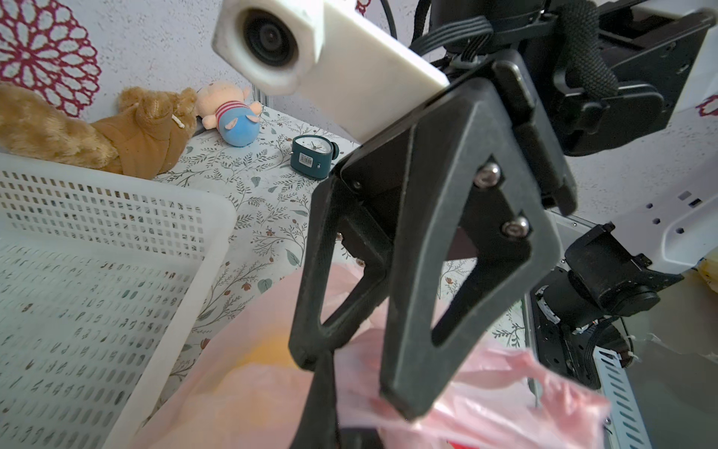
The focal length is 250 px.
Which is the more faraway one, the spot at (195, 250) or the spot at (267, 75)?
The spot at (195, 250).
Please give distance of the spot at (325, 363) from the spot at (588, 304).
44.2cm.
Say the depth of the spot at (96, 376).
24.8cm.
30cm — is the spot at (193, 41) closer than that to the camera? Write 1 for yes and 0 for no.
0
